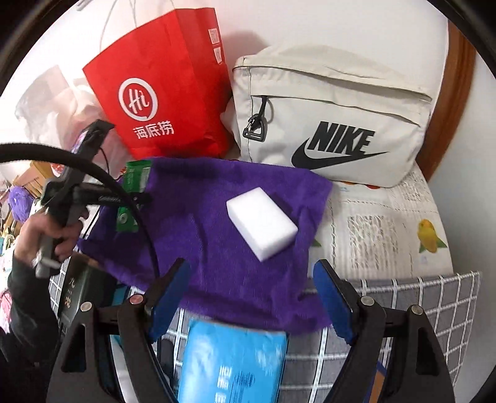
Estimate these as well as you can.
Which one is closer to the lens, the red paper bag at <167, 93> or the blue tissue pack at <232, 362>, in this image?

The blue tissue pack, it seems.

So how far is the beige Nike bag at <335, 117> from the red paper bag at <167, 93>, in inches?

Best guess: 9.2in.

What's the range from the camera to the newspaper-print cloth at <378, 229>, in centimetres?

Maybe 23.0cm.

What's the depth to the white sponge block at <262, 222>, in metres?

0.211m from the camera.

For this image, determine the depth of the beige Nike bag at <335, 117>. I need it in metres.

About 0.208m.

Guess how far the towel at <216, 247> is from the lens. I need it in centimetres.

Estimated at 23.9cm.

